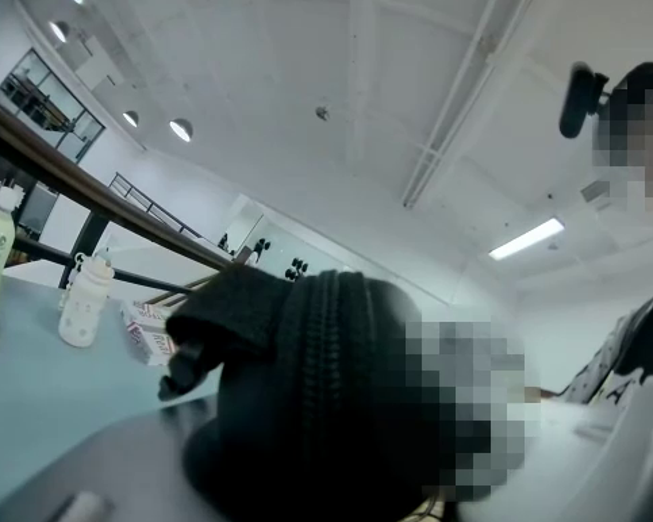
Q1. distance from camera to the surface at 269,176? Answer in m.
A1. about 4.074 metres

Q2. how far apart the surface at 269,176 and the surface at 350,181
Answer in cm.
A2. about 166.8 centimetres

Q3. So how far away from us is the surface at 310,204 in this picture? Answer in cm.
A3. about 384.9 centimetres

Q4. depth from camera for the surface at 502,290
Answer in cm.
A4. about 309.1 centimetres

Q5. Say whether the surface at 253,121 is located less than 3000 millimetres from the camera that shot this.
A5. nope

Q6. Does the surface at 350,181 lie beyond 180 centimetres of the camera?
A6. yep

